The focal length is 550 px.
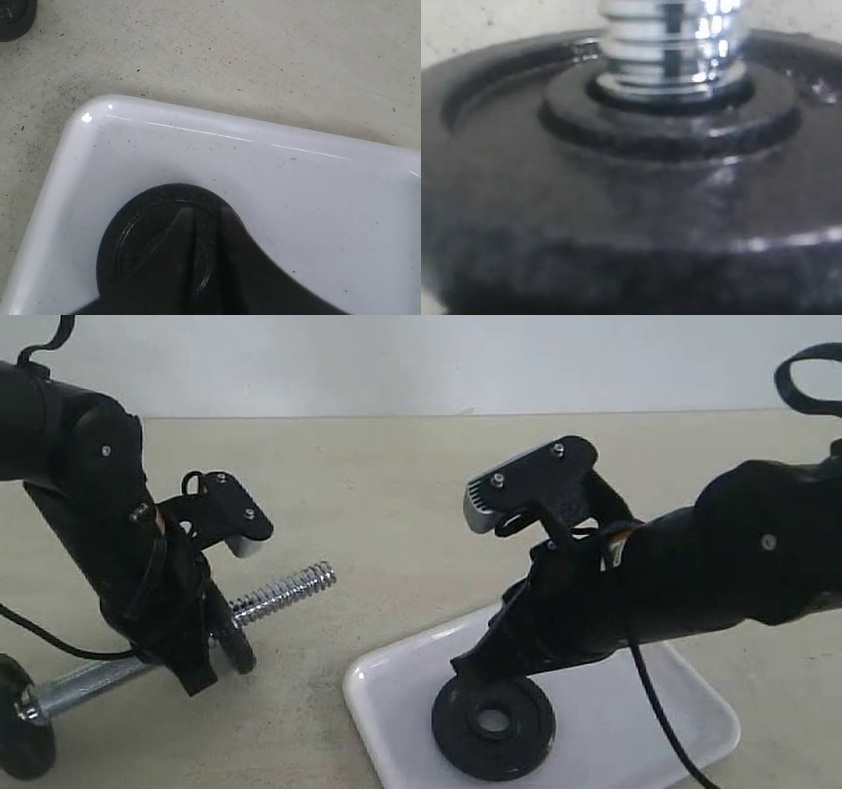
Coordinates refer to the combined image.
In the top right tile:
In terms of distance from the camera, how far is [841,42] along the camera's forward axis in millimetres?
128

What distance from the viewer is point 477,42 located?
0.143m

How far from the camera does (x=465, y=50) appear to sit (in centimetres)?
14.5

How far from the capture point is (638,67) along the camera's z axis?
0.297 ft

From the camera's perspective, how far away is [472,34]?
0.143 meters

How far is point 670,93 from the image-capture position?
0.090 m

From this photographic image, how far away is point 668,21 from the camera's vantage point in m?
0.088

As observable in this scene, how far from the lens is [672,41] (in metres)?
0.088

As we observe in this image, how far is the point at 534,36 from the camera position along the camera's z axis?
138 mm
